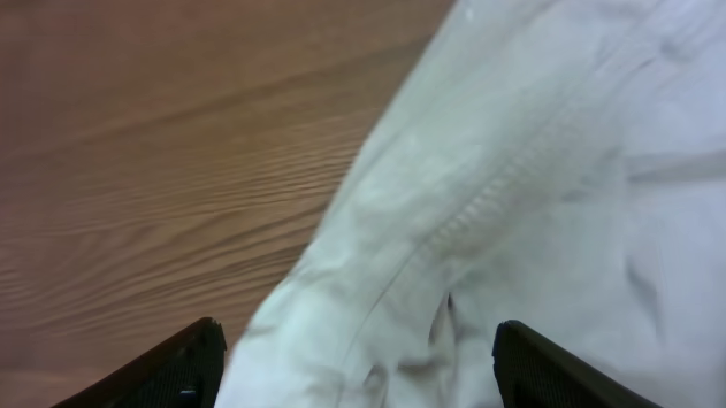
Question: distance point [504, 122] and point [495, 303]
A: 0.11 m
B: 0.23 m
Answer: A

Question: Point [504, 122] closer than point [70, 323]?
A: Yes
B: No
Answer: A

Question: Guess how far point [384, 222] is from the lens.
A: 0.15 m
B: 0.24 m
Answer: B

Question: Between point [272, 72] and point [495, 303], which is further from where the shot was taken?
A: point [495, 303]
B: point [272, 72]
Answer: B

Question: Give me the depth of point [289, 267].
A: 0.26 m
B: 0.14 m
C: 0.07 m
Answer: A

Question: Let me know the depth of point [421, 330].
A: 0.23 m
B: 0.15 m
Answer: A

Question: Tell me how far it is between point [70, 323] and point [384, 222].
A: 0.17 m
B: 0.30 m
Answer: B

